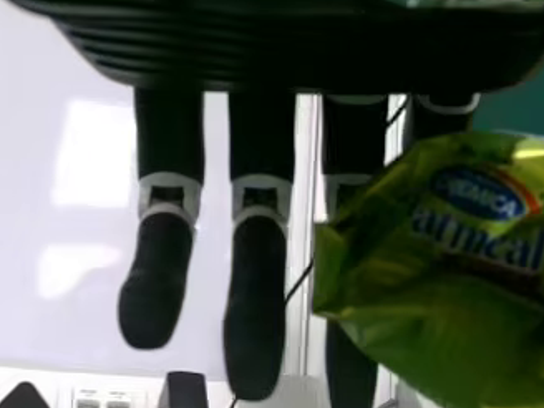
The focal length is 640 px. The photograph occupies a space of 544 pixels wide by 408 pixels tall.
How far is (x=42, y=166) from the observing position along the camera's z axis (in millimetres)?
548

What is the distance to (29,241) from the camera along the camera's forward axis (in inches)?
20.96

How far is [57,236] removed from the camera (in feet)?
1.775

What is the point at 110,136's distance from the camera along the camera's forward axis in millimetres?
573

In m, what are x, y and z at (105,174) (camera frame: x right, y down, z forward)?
(-0.149, -0.026, 0.565)

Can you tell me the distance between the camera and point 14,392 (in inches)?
17.05

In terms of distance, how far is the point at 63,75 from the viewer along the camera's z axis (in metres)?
0.570

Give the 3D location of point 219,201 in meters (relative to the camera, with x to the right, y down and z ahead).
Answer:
(-0.049, -0.002, 0.603)

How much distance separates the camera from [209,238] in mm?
589

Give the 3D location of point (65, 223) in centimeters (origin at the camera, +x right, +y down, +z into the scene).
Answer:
(-18.0, 1.6, 54.5)

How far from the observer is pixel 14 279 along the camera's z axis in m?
0.521

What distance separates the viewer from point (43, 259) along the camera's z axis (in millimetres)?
533
